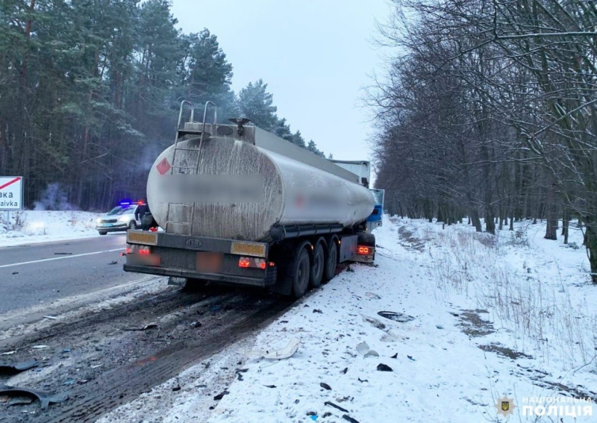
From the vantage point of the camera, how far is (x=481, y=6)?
6.85m

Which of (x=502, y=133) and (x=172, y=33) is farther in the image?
(x=172, y=33)

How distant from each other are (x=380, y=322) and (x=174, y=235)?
355 centimetres

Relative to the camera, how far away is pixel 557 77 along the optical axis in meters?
8.23

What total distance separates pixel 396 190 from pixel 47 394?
1840 inches

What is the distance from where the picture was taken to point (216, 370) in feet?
13.8

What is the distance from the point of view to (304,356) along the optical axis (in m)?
4.44

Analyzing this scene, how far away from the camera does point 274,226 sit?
6273 millimetres

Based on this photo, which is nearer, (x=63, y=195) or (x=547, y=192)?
(x=547, y=192)

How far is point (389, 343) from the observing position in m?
5.23

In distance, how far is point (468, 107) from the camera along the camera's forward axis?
10969 mm

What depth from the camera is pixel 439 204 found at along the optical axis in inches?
1624

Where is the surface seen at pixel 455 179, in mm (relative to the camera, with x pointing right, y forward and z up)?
(9440, 24422, 1928)

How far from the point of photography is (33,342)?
4.83 m

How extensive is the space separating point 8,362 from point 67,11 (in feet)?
106

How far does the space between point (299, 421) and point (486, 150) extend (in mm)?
18605

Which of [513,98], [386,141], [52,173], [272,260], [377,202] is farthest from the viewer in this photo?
[52,173]

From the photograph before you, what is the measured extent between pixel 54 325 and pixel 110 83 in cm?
3614

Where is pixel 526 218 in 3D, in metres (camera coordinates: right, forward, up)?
(16.92, 30.16, -0.55)

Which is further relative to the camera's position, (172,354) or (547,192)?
(547,192)

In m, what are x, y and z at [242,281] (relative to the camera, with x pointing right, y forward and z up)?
(-0.86, 6.20, -1.07)

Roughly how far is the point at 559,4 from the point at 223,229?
6.54 m

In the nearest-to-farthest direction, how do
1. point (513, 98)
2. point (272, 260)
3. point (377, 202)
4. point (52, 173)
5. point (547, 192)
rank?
point (272, 260), point (513, 98), point (547, 192), point (377, 202), point (52, 173)
